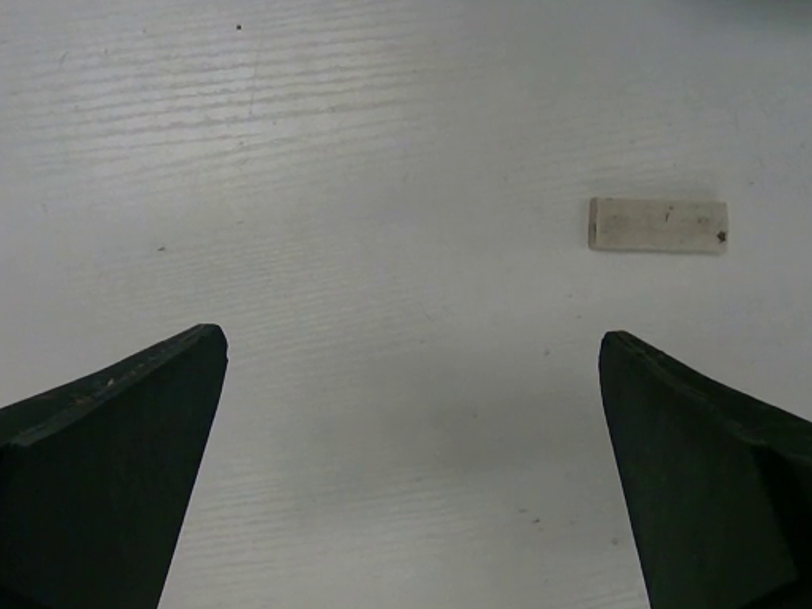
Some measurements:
Question: How much space is there between your fingertips and the beige-white eraser at (x=622, y=224) (centimeters)?
Answer: 13.1 centimetres.

